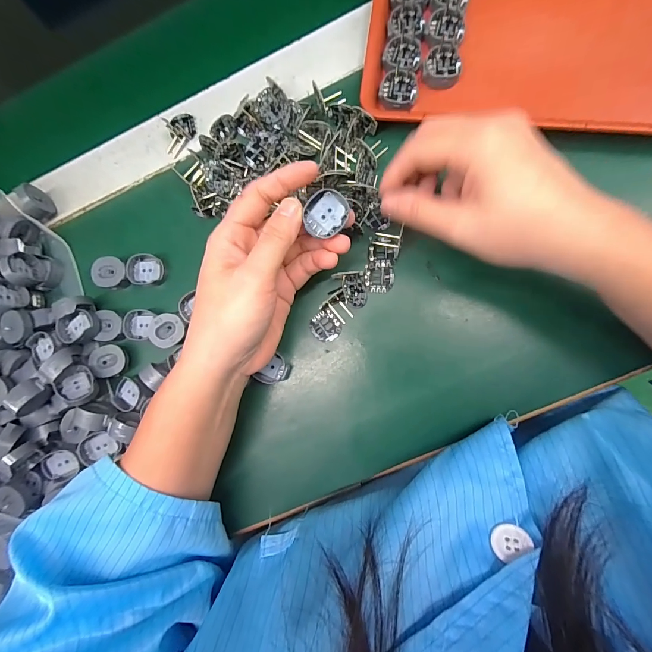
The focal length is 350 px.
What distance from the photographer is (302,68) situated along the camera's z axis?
0.290 meters

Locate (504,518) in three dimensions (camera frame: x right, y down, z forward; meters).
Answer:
(0.098, 0.106, 0.192)

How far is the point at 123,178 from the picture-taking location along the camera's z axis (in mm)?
303

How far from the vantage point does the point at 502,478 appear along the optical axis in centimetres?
20.2

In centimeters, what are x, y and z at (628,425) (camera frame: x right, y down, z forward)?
(17.6, 5.8, 20.3)

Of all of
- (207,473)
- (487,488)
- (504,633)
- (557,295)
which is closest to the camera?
(504,633)

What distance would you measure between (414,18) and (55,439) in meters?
0.435

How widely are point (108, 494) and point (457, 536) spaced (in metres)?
0.202

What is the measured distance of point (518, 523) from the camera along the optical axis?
0.621ft

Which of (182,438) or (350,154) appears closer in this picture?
(182,438)

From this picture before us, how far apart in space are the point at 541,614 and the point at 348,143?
304 millimetres

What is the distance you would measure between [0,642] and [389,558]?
20.7cm

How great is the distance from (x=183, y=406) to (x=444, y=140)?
0.688ft

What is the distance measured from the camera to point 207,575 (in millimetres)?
231

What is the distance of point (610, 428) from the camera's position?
0.206m

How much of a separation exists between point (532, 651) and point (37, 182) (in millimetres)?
467

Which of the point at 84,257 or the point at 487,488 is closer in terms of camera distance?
the point at 487,488

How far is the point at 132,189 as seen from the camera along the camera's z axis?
0.995ft

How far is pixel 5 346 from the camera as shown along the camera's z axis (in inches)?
11.14

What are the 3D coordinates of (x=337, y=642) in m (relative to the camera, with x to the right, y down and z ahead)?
(0.005, 0.132, 0.145)

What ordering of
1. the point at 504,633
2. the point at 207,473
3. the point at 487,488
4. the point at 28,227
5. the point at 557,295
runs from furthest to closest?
the point at 28,227 > the point at 557,295 > the point at 207,473 > the point at 487,488 > the point at 504,633

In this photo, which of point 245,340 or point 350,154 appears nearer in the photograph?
point 245,340

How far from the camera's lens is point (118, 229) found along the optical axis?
0.307 m
